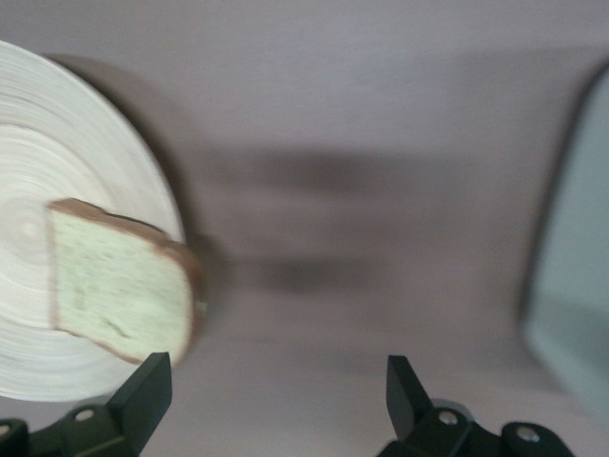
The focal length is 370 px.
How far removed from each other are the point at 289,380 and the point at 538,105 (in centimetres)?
31.3

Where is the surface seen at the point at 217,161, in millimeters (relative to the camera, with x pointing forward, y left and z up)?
(300, 73, 56)

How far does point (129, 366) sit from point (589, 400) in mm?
370

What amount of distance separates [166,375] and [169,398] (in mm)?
10

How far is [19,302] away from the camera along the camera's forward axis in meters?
0.344

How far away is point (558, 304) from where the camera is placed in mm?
283

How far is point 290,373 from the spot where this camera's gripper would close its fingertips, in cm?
20.4

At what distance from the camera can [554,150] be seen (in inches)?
10.78

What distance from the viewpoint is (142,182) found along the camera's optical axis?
27.8 cm

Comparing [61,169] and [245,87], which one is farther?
[61,169]

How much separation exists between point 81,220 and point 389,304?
0.261 meters

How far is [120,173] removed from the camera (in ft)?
0.931

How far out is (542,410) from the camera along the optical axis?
1.113ft

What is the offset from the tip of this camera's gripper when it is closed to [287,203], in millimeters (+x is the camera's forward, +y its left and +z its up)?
(141, 5, 82)

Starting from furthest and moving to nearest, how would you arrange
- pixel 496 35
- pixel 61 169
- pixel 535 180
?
pixel 61 169, pixel 535 180, pixel 496 35

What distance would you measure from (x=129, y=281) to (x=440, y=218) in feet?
0.816

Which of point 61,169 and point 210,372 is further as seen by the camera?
point 210,372

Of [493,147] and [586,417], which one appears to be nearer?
[493,147]

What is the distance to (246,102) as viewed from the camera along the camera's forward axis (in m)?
0.284

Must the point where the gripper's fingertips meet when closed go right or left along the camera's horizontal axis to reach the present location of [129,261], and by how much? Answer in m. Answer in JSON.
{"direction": "left", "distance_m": 0.123}

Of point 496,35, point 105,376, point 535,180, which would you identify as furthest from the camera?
point 105,376

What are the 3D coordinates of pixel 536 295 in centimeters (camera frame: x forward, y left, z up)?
(29.6, -18.6, -5.3)

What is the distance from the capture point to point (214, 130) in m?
0.293

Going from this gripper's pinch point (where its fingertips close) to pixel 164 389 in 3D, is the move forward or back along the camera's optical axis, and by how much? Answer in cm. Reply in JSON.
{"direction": "back", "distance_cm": 2.1}

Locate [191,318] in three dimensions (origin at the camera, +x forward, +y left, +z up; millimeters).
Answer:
(269, 84, -65)

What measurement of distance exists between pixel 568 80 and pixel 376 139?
0.140 meters

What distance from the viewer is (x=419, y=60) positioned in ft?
0.870
